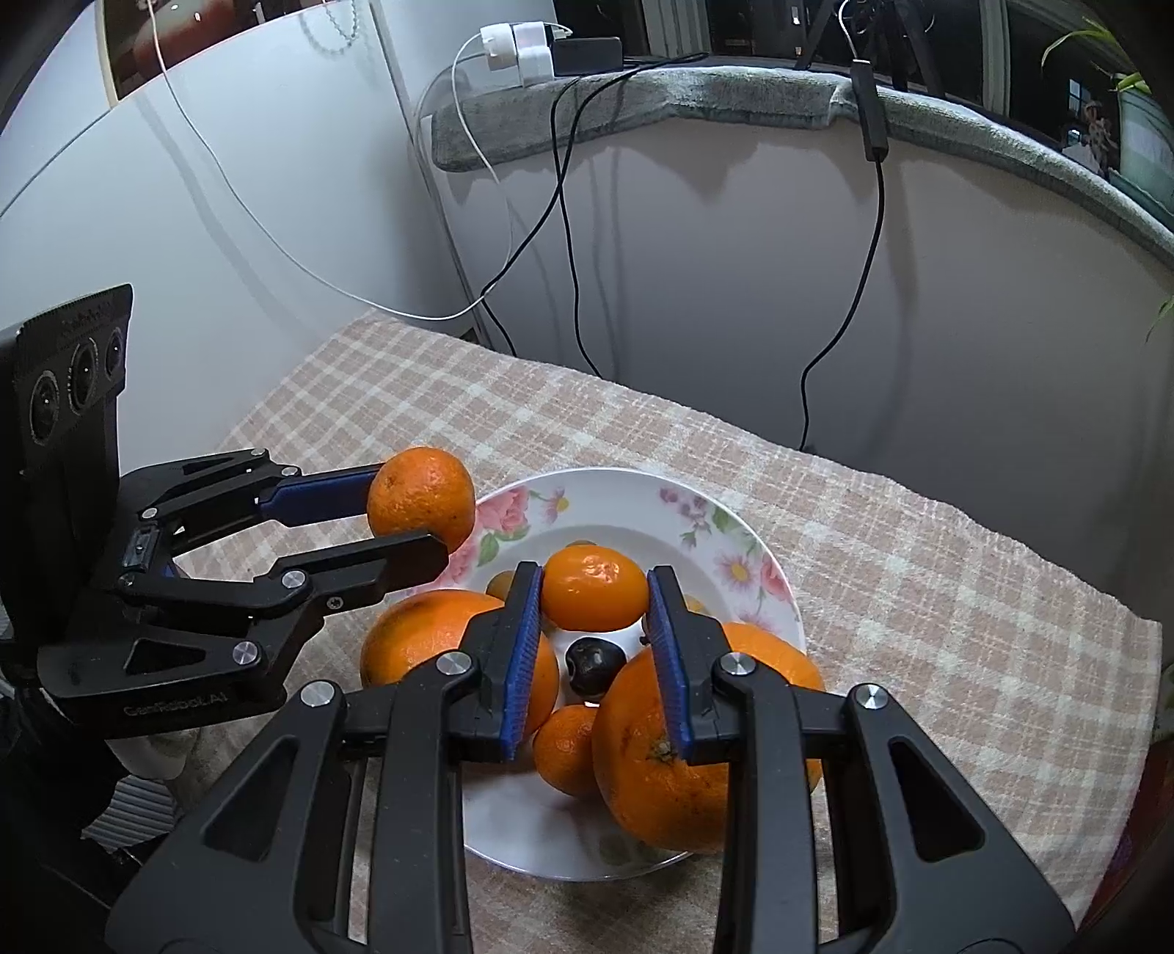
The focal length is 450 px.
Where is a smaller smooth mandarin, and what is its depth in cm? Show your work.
Location: (595, 599)
Endpoints: (543, 583), (647, 592)
Size in pixels = sqrt((647 - 543)**2 + (592 - 583)**2) = 104 px
True size ~ 2.7 cm
Distance from the camera = focal length * true size / size in pixels = 450 * 2.7 / 104 = 11.7 cm
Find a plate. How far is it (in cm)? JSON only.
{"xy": [742, 544], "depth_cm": 18.1}
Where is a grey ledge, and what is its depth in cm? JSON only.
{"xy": [698, 96], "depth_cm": 23.0}
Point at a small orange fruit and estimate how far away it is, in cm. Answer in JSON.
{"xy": [569, 749], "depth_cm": 13.4}
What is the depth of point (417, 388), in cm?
34.2
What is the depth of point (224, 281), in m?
0.318
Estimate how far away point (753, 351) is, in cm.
39.4
